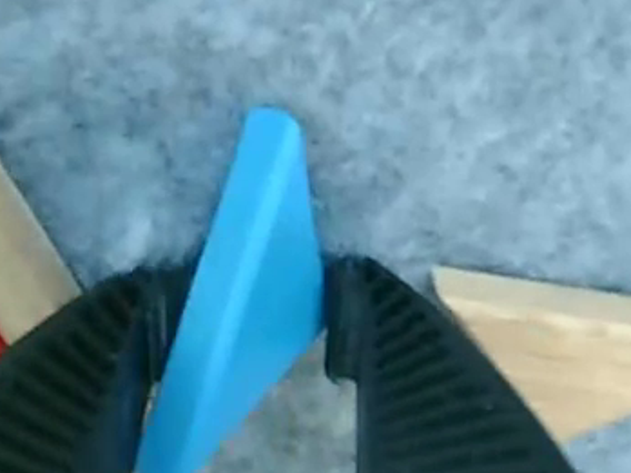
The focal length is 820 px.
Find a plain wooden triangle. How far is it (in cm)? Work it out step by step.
Pixel: (584, 348)
Opposite edges: (587, 432), (609, 293)
Size in the image = sqrt((609 - 587)^2 + (432 - 293)^2) = 141 px
Physical size: about 2.1 cm
Depth = focal length * physical size / size in the image = 820 * 2.1 / 141 = 12.2 cm
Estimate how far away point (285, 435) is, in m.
0.13
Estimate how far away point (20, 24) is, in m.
0.10
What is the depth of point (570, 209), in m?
0.11
